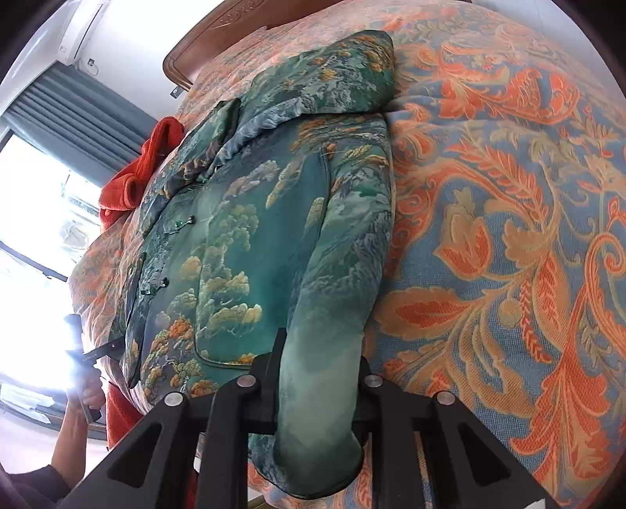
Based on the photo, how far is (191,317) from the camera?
189mm

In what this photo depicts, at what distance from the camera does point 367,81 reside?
0.581 feet

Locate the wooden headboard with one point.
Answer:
[203,47]

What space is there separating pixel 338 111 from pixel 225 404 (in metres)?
0.233

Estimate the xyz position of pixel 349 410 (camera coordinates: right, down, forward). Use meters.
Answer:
(0.014, 0.047, 0.068)

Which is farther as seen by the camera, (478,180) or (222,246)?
(222,246)

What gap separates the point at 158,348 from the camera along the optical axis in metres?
0.201

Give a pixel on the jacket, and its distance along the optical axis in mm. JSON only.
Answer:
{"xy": [274, 235], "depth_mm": 157}

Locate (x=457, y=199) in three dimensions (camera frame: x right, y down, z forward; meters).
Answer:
(0.089, -0.041, 0.118)

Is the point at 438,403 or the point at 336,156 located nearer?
the point at 438,403

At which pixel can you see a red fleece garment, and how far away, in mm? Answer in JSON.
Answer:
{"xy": [136, 176], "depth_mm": 714}

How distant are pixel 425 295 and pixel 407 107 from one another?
0.177 m

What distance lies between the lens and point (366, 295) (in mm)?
96

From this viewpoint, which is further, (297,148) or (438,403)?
(297,148)

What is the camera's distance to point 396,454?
1.76 inches

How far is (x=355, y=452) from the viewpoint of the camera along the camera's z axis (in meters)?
0.062

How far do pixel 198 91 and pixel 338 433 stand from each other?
6.093ft

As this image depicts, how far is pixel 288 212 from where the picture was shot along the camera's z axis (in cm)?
15.6

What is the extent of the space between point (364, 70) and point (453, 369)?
0.870 ft

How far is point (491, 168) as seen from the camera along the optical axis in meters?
0.110
